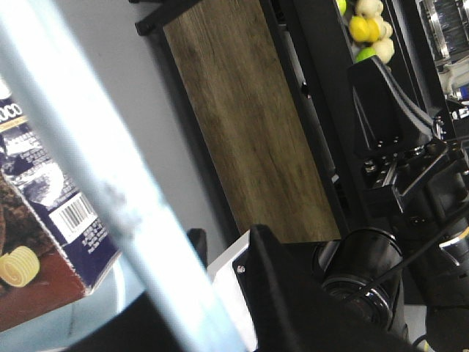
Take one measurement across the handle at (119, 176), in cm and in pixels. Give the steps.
Actual size ≈ 1.0 cm
Opposite edges: (86, 196), (144, 162)
Size in the image = √((144 − 86)² + (196 − 162)²) = 67 px
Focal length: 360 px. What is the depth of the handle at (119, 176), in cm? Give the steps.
Depth = focal length × actual size / size in the image = 360 × 1.0 / 67 = 5.4 cm
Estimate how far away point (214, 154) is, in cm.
130.4
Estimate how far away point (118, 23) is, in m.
1.33
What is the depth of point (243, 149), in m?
1.23
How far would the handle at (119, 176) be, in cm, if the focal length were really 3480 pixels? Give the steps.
Depth = focal length × actual size / size in the image = 3480 × 1.0 / 67 = 51.9 cm
